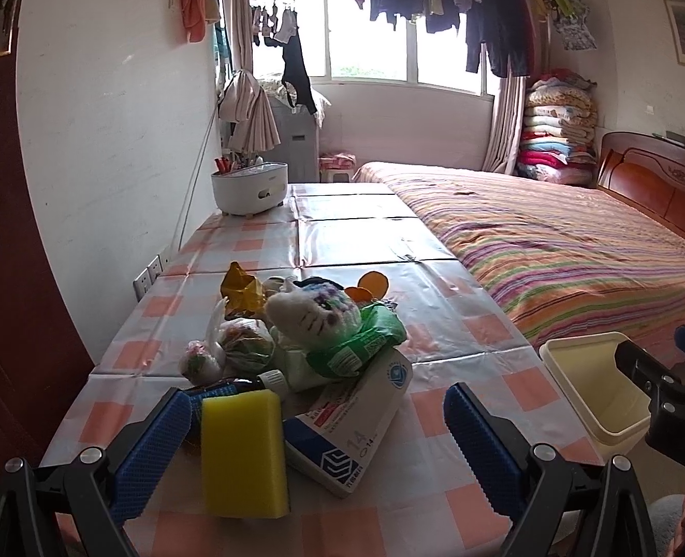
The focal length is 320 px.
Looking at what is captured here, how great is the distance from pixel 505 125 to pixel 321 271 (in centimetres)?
290.9

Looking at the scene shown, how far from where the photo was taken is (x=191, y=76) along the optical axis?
3.390 feet

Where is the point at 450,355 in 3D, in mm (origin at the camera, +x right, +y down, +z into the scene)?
(125, 86, 344)

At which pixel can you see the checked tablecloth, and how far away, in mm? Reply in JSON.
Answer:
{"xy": [447, 360], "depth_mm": 335}

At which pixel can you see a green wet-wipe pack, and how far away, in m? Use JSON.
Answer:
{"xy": [359, 342], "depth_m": 0.241}

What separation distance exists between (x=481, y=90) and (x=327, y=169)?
177.6cm

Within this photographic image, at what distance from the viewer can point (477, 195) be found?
3.412 ft

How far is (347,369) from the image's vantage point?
0.752 feet

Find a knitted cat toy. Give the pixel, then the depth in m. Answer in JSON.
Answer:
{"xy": [311, 308], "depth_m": 0.255}

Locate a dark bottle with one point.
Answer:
(261,384)

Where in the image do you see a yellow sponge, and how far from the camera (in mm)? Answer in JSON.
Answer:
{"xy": [243, 451], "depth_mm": 176}

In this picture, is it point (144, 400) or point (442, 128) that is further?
point (442, 128)

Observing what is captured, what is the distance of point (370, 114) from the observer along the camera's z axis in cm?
252.9

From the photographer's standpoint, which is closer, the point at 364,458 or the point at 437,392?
the point at 364,458

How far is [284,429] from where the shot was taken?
0.696ft

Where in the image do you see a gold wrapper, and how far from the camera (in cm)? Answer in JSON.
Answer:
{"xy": [243, 289], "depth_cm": 37.5}

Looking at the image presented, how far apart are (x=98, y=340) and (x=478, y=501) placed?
713mm

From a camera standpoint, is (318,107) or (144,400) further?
(318,107)

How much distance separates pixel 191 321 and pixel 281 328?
202mm

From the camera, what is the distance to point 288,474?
21.2 cm

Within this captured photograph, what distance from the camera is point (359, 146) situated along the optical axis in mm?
2646

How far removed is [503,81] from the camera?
2278 mm

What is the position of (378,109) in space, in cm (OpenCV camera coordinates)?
(33.7, -149.0, 251.6)
